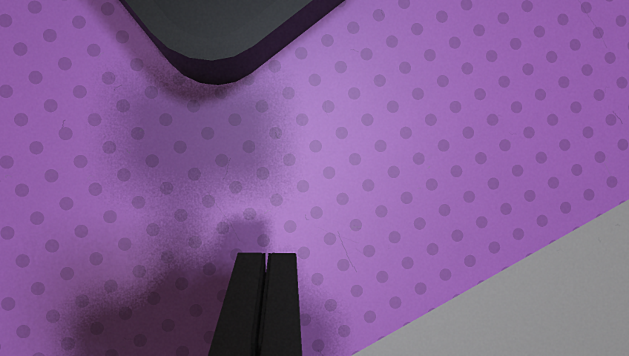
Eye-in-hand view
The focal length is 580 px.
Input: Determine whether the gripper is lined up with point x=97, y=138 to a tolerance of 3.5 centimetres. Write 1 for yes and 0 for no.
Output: 0
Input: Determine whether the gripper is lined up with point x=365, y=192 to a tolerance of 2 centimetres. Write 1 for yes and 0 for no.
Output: 0
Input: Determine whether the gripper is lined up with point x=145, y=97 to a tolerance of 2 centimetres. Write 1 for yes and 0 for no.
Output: 0
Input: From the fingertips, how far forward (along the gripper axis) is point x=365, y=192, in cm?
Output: 8.2 centimetres
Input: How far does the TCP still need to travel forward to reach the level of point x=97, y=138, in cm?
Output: 8.0 centimetres
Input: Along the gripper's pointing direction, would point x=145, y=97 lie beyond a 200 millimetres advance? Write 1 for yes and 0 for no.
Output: 0
